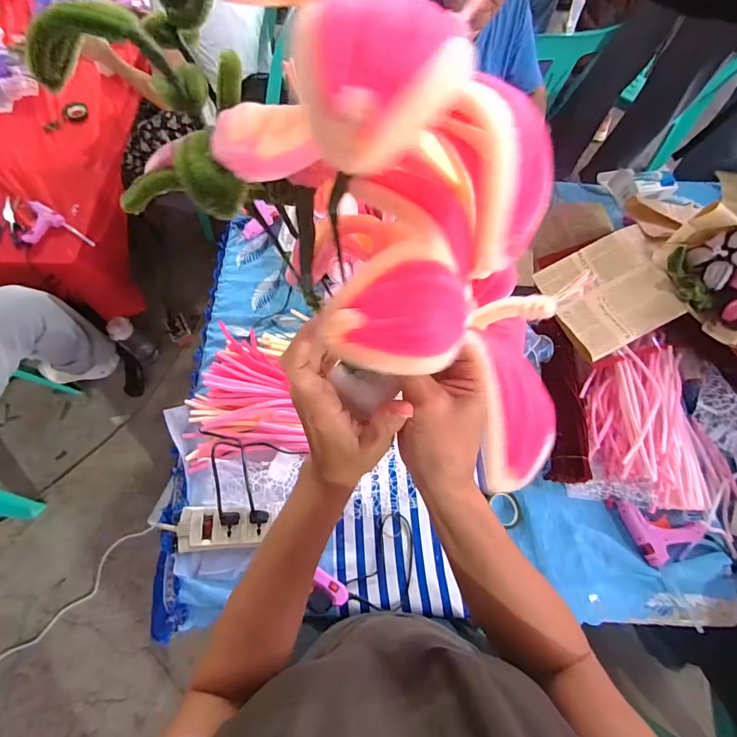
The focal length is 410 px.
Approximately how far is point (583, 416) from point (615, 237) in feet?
1.122

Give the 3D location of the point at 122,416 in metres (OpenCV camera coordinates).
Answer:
(-0.844, 0.164, 1.411)

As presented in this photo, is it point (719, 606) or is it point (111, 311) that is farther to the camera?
point (111, 311)

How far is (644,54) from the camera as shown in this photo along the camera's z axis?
127.5cm

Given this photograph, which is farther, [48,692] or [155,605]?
[48,692]

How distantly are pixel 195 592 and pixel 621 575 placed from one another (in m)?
0.650

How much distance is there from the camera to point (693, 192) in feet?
3.245

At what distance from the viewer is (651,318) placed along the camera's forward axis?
29.39 inches

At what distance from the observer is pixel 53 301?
106.1 centimetres

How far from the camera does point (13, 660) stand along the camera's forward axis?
1.132m

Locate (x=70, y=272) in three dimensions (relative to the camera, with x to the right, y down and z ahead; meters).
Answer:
(-0.801, -0.257, 1.104)

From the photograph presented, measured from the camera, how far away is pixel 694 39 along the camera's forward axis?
1.206 metres

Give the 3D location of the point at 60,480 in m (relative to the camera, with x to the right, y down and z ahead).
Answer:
(-0.996, 0.361, 1.328)

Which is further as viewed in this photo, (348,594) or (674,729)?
(674,729)

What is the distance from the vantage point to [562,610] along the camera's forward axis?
312mm

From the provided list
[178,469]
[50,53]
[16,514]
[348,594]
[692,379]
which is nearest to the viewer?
[50,53]

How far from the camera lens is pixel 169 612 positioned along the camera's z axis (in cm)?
59.3

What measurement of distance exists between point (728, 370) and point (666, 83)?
1175mm

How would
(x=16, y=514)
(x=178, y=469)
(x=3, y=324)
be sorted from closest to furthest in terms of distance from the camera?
(x=178, y=469) < (x=3, y=324) < (x=16, y=514)

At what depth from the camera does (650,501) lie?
67.3cm

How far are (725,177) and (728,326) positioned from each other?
64.4 cm

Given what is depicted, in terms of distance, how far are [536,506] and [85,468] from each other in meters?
1.379

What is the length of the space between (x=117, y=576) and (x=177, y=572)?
2.728ft
